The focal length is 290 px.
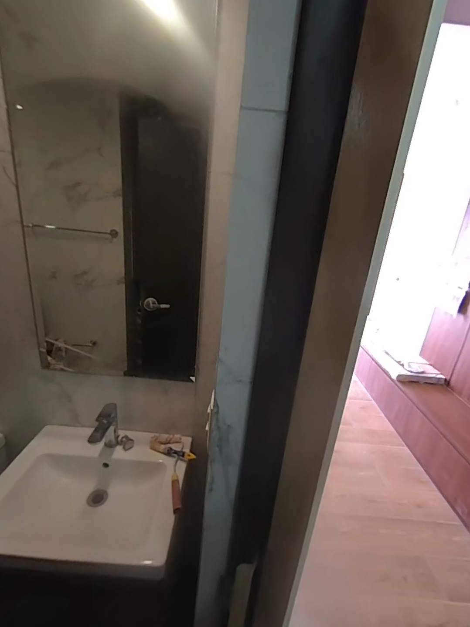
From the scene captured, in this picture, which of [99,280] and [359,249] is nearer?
[359,249]

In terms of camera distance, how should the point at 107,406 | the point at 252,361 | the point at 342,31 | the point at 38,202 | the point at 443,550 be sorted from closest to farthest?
the point at 342,31, the point at 252,361, the point at 107,406, the point at 443,550, the point at 38,202

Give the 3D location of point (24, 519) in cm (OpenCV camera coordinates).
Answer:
(-63.1, 61.8, 88.1)

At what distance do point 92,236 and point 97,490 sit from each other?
71.06 inches

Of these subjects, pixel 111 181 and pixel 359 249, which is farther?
pixel 111 181

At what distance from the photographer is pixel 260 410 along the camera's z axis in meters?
0.407

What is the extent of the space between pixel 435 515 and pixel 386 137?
8.445 ft

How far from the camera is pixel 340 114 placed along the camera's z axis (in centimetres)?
28.0

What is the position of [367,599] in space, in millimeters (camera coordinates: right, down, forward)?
(640, 1384, 1421)

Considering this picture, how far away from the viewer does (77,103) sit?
180.7cm

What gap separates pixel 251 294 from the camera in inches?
14.35

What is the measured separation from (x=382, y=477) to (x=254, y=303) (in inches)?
103.28

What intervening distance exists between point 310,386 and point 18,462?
1.020 meters

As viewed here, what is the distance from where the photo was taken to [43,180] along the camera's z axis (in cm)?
193.9

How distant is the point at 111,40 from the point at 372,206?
199.2 cm

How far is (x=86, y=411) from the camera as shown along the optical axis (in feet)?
3.827

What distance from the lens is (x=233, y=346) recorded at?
388mm

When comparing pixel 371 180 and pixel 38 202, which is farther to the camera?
pixel 38 202

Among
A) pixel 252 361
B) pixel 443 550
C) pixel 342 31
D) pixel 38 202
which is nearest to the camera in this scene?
pixel 342 31

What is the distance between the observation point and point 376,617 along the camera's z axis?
138.0 centimetres

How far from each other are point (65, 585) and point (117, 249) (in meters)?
1.971

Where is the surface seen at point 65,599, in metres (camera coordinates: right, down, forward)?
(-0.700, 1.184, 1.216)

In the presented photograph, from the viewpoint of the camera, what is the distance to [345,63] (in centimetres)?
26.7
